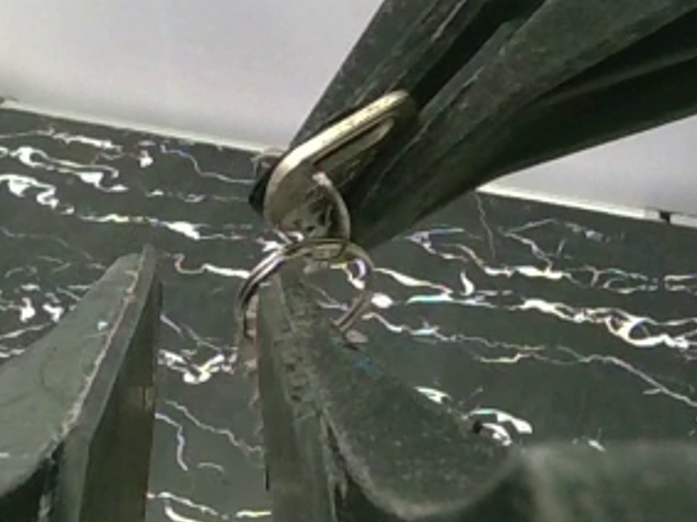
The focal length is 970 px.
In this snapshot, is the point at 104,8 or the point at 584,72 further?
the point at 104,8

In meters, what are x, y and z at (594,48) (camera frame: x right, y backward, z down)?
(0.030, -0.123, -0.027)

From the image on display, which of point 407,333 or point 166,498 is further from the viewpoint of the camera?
point 407,333

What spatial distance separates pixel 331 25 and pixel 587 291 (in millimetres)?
283

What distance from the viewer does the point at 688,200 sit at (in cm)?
78.3

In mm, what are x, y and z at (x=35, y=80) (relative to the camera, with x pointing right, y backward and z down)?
(-306, -909, -177)

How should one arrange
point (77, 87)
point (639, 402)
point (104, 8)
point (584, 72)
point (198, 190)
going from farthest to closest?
point (77, 87) > point (104, 8) > point (198, 190) > point (639, 402) > point (584, 72)

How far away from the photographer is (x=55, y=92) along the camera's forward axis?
0.91m

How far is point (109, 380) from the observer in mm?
95

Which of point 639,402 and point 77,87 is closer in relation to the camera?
point 639,402

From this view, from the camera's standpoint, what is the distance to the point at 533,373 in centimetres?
63.7

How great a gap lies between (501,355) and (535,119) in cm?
51.1

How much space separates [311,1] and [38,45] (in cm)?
29.0

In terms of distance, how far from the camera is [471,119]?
13.3 centimetres

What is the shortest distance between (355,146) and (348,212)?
0.042ft

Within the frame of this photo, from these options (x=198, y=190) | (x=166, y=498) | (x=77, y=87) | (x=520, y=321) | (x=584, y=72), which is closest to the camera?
(x=584, y=72)

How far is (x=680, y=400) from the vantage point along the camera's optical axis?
0.62 m

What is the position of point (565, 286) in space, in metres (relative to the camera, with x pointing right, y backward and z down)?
(0.147, -0.695, 0.016)

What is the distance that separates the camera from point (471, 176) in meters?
0.15

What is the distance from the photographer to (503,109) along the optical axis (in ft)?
0.43

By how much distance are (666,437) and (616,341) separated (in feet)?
0.25

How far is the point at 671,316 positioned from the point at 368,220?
57.1cm

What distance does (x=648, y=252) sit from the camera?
0.72 meters
